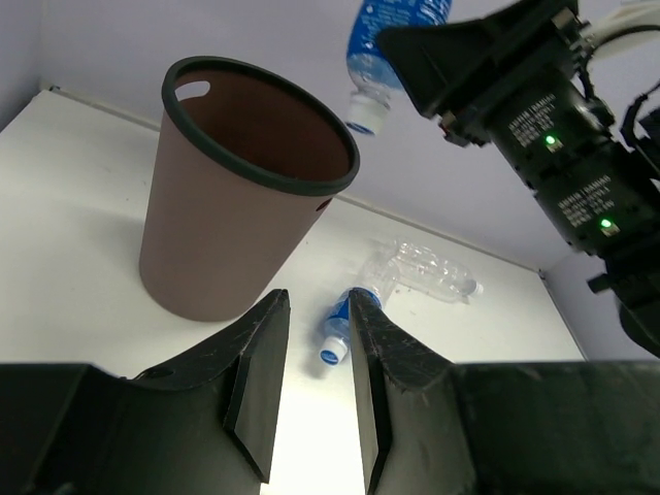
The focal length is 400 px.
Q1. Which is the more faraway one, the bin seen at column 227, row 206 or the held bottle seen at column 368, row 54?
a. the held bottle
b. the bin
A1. b

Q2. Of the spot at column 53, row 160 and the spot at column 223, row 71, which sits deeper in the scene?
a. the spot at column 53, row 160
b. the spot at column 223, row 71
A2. a

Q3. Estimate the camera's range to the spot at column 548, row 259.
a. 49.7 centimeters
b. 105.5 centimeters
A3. b

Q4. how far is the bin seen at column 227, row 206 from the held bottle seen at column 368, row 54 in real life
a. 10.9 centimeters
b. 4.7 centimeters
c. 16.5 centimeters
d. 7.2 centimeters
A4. c

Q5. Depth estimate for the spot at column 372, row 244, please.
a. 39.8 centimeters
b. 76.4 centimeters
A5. b

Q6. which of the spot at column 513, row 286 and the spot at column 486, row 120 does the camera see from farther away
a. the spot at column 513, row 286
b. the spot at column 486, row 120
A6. a

